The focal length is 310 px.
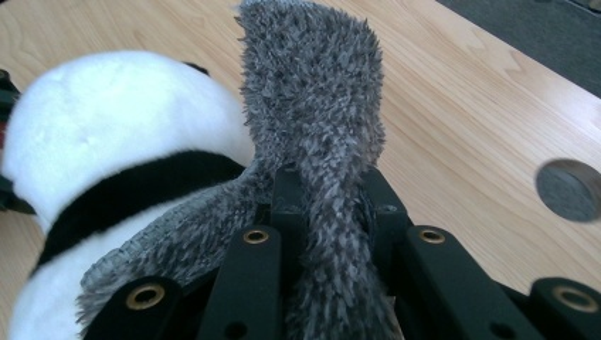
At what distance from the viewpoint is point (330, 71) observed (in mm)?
103

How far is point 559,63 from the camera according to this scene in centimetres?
102.7

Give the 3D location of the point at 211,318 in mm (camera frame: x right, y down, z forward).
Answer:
(-14, 24, 49)

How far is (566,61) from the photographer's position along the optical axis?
1.03m

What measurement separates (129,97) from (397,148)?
0.19m

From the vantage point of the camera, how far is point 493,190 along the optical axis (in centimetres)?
22.7

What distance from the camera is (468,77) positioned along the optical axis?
0.881 feet

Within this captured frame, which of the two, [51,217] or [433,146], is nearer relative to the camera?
[51,217]

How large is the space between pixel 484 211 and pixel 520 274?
0.04 meters

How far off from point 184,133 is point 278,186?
0.09m

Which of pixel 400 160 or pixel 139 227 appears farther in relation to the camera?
pixel 400 160

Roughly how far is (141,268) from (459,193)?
0.22 metres

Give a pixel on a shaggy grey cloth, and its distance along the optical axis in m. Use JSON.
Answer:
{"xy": [312, 121], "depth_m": 0.096}

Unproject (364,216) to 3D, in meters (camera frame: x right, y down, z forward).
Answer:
(0.017, 0.012, 0.081)

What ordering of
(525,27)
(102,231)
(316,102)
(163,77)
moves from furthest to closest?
(525,27) > (163,77) > (102,231) > (316,102)

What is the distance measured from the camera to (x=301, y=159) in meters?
0.09

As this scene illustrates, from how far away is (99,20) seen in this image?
0.34 meters

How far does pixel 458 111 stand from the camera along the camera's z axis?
0.26 metres
